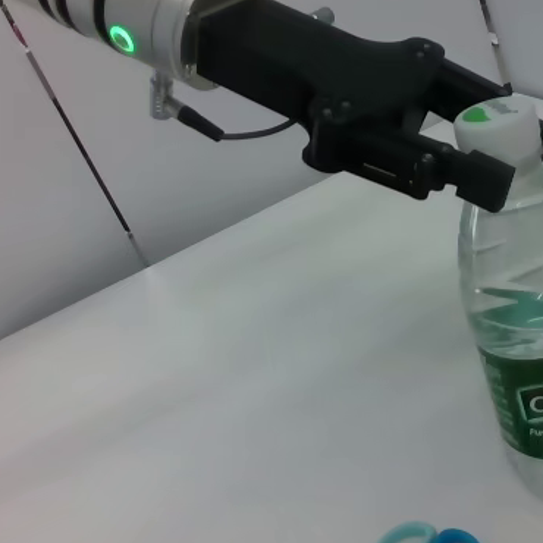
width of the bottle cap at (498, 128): 3.1 centimeters
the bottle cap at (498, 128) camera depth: 32.9 centimeters
